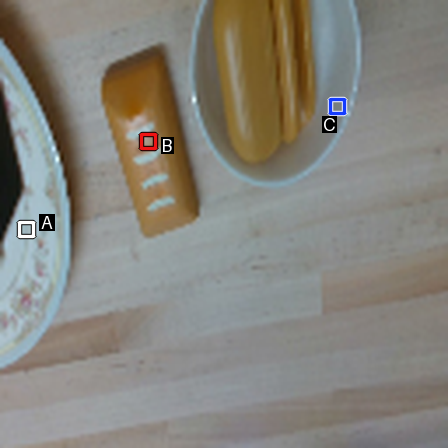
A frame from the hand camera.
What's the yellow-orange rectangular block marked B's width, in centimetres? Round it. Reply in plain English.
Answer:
Something like 5 cm.
